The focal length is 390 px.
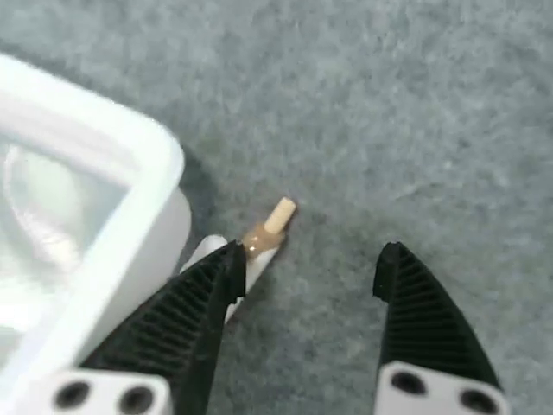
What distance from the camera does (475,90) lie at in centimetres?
11.6

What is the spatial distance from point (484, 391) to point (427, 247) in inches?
2.55

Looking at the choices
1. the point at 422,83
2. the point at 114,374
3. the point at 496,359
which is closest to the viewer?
the point at 114,374

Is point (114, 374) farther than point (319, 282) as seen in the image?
No

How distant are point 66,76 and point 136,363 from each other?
88 mm

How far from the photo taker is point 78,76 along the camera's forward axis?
120mm

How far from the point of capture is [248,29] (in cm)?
11.4

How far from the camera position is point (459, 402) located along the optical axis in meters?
0.068

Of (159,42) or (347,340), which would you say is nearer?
(159,42)

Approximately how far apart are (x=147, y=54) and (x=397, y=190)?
0.088 metres

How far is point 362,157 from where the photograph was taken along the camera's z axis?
0.403ft

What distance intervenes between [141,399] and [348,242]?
0.258 feet

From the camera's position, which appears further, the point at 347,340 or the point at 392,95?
the point at 347,340

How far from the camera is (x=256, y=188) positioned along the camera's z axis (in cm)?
12.7

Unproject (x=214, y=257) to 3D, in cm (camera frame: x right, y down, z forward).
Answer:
(-1.7, 1.6, 11.6)

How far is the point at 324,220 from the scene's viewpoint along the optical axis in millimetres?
129

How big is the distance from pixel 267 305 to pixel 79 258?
67mm

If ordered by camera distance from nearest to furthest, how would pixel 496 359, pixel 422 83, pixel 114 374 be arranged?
pixel 114 374 < pixel 422 83 < pixel 496 359

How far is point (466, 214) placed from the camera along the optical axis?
12.6 cm

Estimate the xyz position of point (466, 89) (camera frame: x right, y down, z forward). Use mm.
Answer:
(57, -33, 116)

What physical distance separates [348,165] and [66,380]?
0.302 ft

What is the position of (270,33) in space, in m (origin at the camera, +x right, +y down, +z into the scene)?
(0.000, -0.049, 0.114)

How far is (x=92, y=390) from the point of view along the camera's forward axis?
74mm
